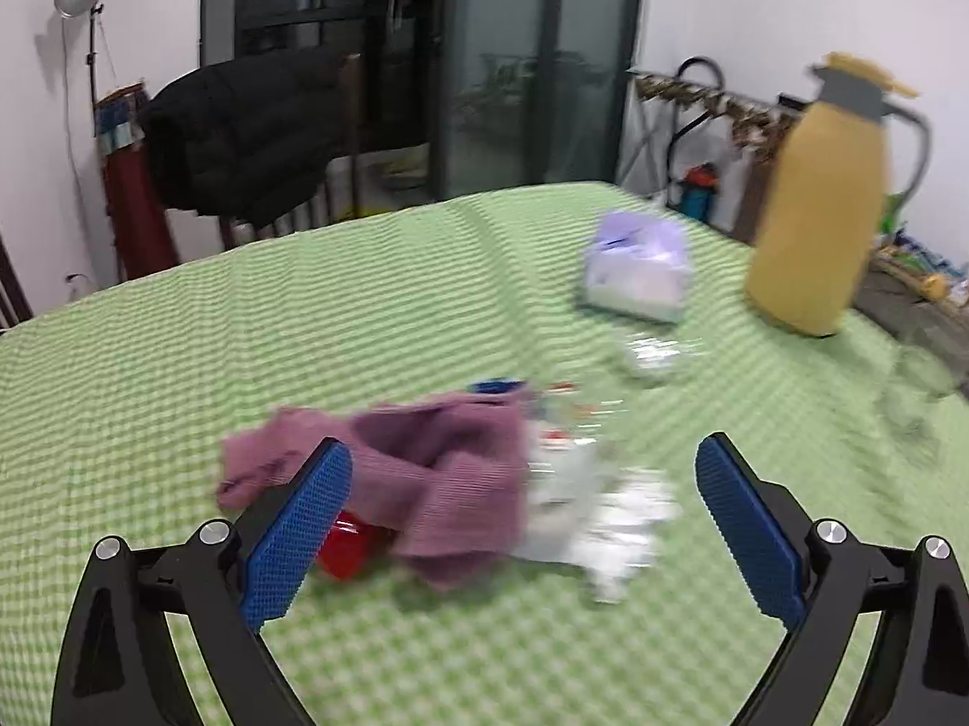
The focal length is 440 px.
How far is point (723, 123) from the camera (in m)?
2.264
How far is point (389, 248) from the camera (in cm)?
49.6
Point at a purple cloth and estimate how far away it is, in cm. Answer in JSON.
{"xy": [438, 468], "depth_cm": 18.5}
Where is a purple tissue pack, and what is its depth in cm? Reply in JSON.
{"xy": [636, 272], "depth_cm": 38.7}
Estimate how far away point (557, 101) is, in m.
2.217
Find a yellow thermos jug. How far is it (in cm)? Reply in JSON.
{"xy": [826, 198], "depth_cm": 34.5}
